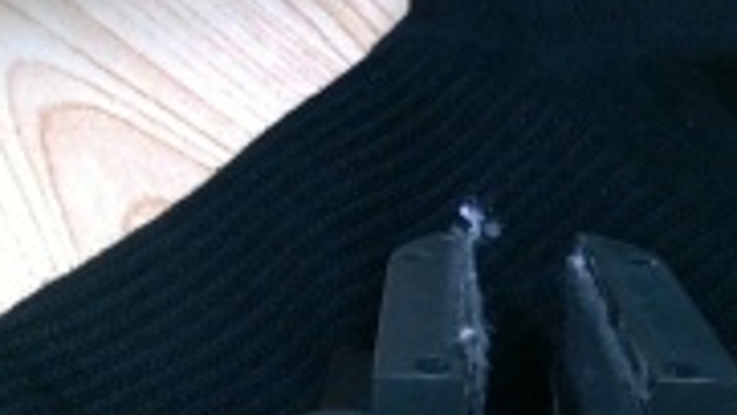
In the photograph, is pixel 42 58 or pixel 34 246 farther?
pixel 42 58

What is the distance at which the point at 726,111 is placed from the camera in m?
0.122

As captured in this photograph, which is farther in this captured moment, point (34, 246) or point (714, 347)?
point (34, 246)

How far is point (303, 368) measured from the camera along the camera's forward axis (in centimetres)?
10.4

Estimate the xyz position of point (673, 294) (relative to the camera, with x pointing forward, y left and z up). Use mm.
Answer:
(83, -30, -8)

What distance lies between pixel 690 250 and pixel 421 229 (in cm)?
3.4

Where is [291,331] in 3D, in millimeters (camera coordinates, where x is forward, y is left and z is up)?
(107, 9, -15)

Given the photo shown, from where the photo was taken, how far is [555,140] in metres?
0.121

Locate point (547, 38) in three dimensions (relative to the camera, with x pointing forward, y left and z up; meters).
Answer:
(0.142, -0.029, 0.027)

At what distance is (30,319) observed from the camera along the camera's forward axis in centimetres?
11.2

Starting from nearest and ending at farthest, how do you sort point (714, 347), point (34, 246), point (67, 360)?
point (714, 347), point (67, 360), point (34, 246)

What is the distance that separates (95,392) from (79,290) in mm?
17

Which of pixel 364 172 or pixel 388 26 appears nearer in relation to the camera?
pixel 364 172

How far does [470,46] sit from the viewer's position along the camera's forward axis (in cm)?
14.1

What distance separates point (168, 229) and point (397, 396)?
0.057 metres

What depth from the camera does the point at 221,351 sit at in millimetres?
106

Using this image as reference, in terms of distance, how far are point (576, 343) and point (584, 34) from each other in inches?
2.67

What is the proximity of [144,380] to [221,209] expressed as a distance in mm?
27

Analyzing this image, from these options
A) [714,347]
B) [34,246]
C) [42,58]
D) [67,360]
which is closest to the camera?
[714,347]

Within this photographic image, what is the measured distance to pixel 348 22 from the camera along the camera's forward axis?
16.5 cm

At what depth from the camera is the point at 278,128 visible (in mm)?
131

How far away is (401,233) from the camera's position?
4.56 inches
